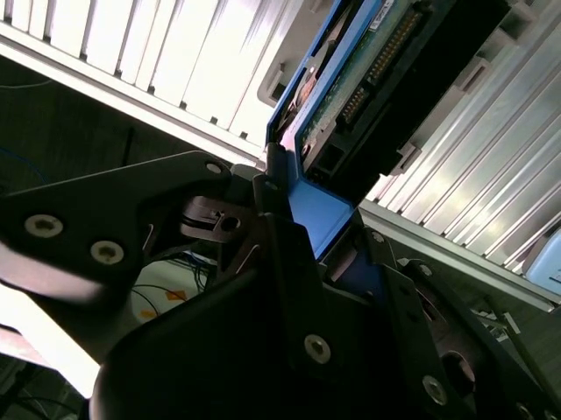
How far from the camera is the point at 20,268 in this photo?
0.206ft

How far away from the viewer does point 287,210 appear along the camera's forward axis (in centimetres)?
11.0

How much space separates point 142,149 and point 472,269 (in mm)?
1186

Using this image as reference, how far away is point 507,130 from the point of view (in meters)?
0.42

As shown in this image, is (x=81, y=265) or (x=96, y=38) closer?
(x=81, y=265)

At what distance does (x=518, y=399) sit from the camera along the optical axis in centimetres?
8.4

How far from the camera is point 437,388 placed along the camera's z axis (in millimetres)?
71

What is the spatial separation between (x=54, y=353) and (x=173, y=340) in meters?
0.03

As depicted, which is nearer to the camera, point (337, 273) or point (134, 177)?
point (134, 177)

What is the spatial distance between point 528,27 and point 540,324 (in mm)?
1985

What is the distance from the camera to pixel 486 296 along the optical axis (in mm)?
1681

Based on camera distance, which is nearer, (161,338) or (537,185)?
(161,338)

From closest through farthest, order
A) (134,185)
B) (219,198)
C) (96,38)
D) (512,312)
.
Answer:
1. (134,185)
2. (219,198)
3. (96,38)
4. (512,312)

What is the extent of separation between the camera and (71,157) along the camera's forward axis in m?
1.35

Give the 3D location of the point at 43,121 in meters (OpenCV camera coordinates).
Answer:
(-0.884, -0.326, 1.283)

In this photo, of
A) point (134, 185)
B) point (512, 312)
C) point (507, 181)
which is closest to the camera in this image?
point (134, 185)

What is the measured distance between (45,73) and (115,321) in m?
0.44

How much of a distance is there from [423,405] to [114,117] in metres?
1.41

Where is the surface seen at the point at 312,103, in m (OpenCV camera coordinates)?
(0.015, -0.049, 0.162)

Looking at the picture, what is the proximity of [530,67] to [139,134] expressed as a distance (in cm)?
122.0

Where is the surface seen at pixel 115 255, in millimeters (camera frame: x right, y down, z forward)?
(-33, 9, 69)

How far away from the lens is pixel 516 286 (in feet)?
1.79

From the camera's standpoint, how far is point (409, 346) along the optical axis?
0.257ft
